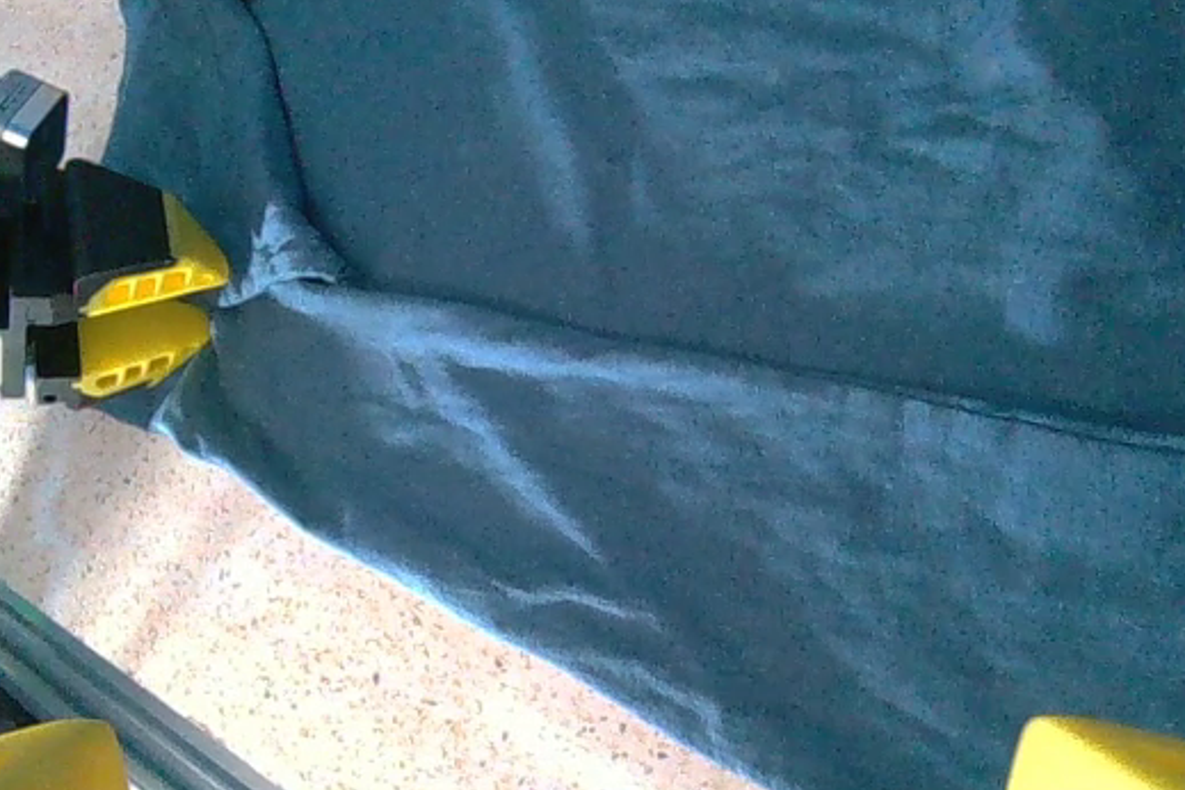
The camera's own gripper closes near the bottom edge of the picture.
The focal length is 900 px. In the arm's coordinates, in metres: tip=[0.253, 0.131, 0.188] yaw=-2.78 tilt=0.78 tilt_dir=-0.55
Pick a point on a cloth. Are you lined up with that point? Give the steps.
Cloth: pixel (754, 297)
Going straight down, the gripper lands at: (902, 630)
Offset right in the picture ≈ -0.037 m
Offset up in the picture ≈ 0.098 m
Picture right, in the arm's axes = (cos(yaw), sin(yaw)) = (cos(-2.78), sin(-2.78)) = (-0.935, -0.354)
Picture up, in the arm's axes = (-sin(yaw), cos(yaw)) = (0.354, -0.935)
Move = offset right · picture right + offset up · picture up = -0.037 · (-0.935, -0.354) + 0.098 · (0.354, -0.935) = (0.069, -0.079) m
New position = tip + move = (0.253, 0.131) + (0.069, -0.079) = (0.322, 0.052) m
Distance to move = √(0.069² + (-0.079)²) = 0.105 m
Lined up (within 0.02 m)? 0.105 ≥ 0.02, so no
